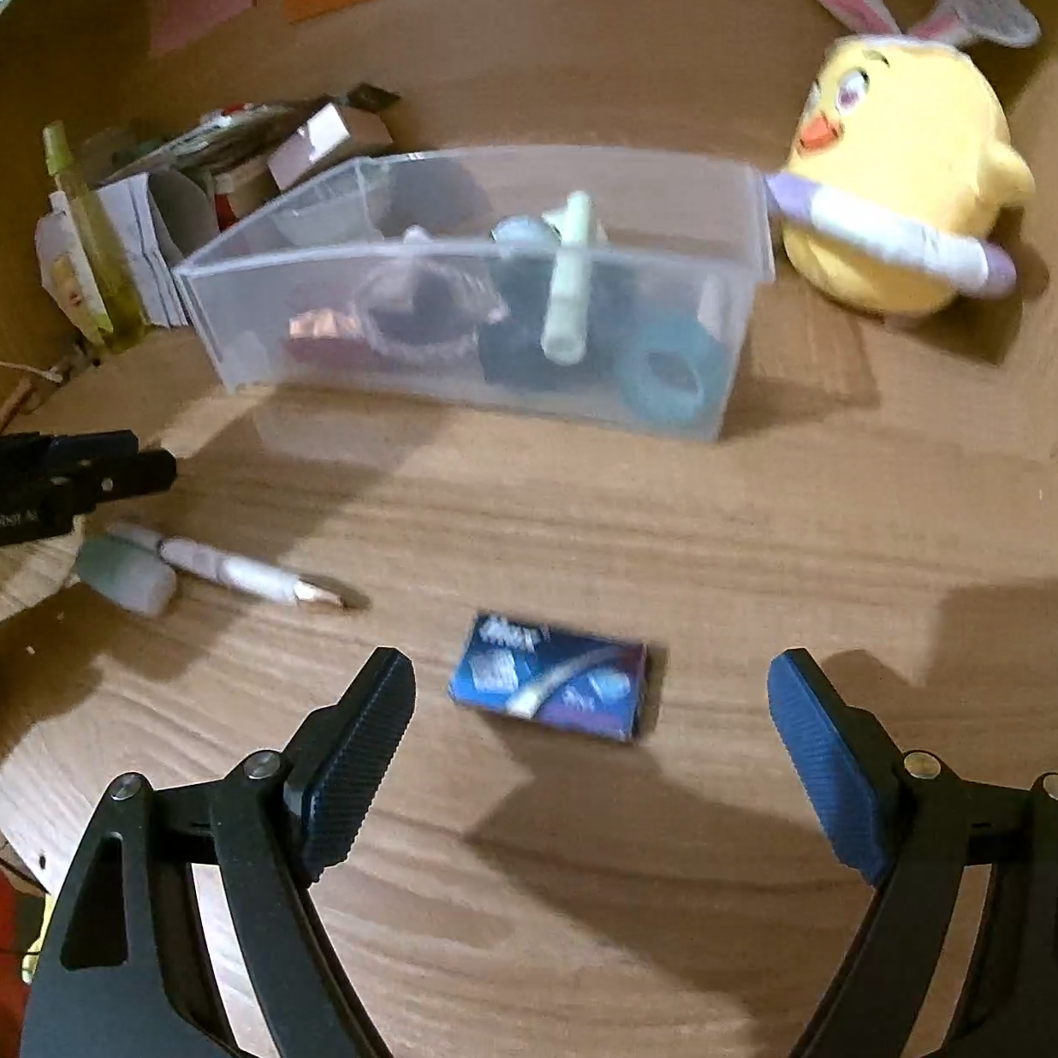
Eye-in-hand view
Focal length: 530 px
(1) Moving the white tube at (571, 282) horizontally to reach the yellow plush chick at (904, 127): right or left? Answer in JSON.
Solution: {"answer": "right"}
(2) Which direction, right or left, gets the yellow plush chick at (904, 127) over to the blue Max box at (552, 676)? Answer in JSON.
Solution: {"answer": "left"}
